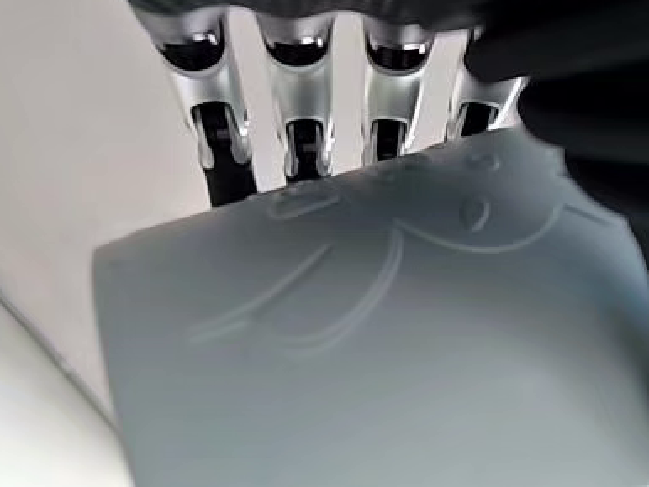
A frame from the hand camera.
the spot at pixel (x=123, y=51) vs the spot at pixel (x=286, y=267) depth delta (inches): 23.8
d(the spot at pixel (x=584, y=486), the spot at pixel (x=123, y=51)) (inches): 28.8
camera range to the spot at pixel (x=459, y=15) (inches): 2.5
3D distance between the spot at pixel (x=195, y=311) and the spot at pixel (x=286, y=267) (inches): 0.6
